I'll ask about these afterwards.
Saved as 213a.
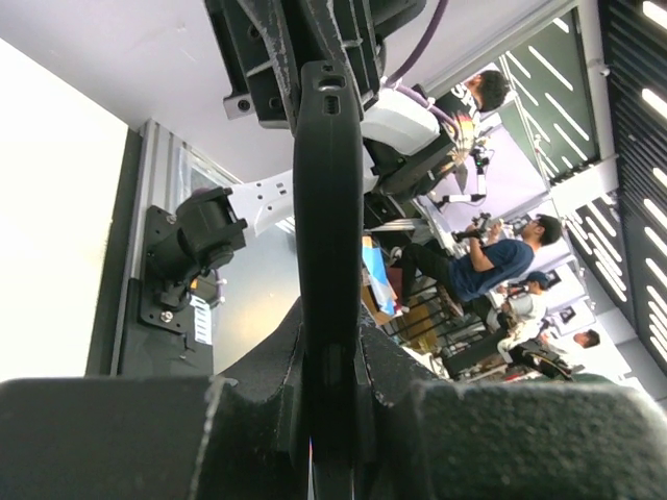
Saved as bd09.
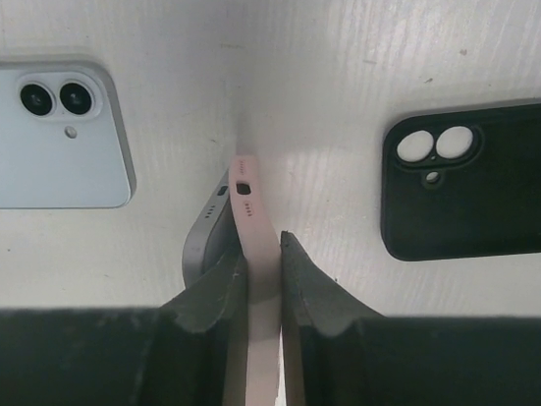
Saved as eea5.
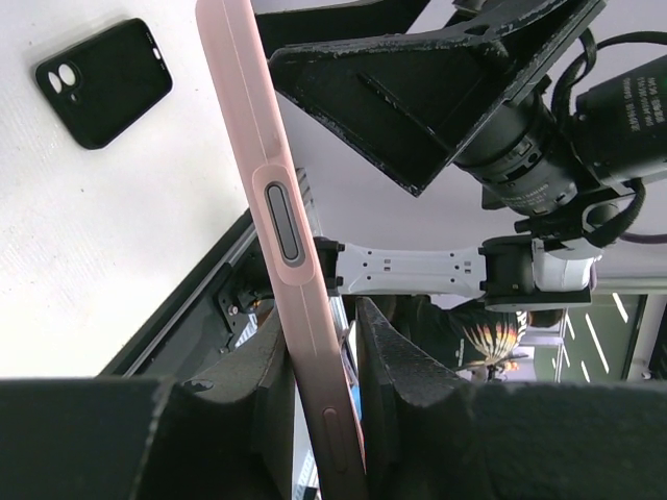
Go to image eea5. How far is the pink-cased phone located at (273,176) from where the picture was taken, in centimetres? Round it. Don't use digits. nine centimetres
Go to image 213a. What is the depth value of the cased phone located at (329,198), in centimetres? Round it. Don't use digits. seven centimetres
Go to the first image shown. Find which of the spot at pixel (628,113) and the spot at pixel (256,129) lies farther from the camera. the spot at pixel (628,113)
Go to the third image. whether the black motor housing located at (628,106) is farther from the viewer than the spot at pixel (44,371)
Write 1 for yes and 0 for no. 0
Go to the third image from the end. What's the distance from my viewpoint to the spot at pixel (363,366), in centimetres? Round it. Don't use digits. eight centimetres
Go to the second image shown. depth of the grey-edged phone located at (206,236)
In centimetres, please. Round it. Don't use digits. thirteen centimetres
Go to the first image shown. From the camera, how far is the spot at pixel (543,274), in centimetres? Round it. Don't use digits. four hundred twenty-one centimetres
